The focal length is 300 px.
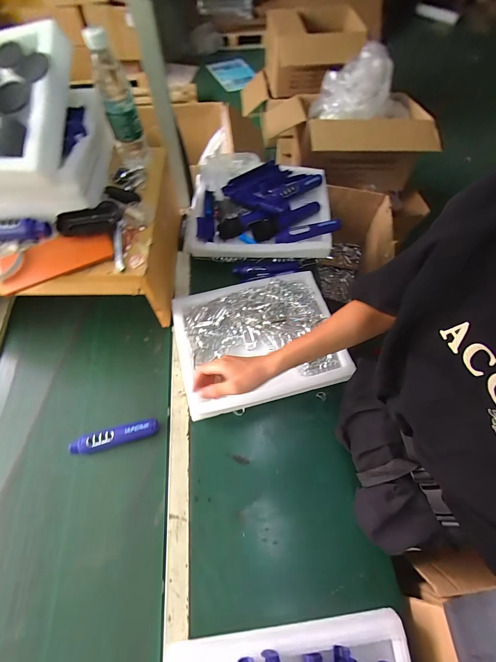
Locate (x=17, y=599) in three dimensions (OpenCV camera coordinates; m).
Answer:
(-0.378, 0.440, 0.488)

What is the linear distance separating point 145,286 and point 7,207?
0.946ft

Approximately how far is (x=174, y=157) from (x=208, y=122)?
0.478 m

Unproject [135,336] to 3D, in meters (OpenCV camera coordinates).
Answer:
(-0.271, 0.013, 0.717)

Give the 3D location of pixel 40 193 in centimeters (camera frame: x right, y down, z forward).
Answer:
(-35.6, -23.6, 51.2)

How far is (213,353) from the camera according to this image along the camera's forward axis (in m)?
0.657

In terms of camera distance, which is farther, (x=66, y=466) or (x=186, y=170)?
(x=186, y=170)

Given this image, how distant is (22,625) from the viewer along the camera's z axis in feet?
1.554

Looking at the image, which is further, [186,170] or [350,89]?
[350,89]

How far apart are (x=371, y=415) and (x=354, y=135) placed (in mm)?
1239

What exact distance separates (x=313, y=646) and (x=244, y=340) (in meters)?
0.508

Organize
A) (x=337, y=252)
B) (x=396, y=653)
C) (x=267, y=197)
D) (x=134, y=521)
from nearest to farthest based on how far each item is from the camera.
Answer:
(x=396, y=653) → (x=134, y=521) → (x=267, y=197) → (x=337, y=252)

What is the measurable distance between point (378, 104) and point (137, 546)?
1813 mm

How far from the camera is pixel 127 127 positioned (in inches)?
23.58

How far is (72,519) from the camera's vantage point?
54.2 centimetres

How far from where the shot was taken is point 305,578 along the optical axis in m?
0.507

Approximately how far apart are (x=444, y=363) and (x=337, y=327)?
0.179 meters

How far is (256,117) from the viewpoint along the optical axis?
2.169 meters

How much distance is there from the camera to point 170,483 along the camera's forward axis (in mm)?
565

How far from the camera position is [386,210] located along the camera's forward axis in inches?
43.84

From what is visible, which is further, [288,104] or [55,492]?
[288,104]

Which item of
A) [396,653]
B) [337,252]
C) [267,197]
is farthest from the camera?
[337,252]

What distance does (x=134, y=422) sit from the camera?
0.602 metres
